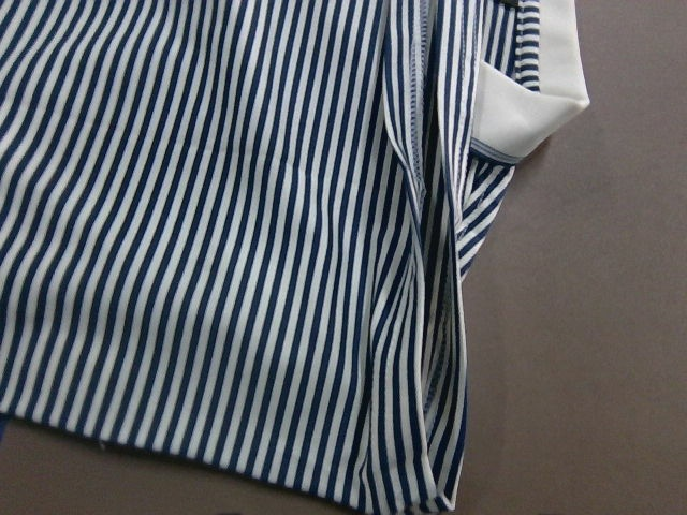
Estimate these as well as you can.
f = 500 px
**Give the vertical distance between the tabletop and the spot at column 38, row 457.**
approximately 0.0cm

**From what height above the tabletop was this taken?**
approximately 20.7cm

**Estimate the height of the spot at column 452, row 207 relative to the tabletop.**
approximately 1.5cm

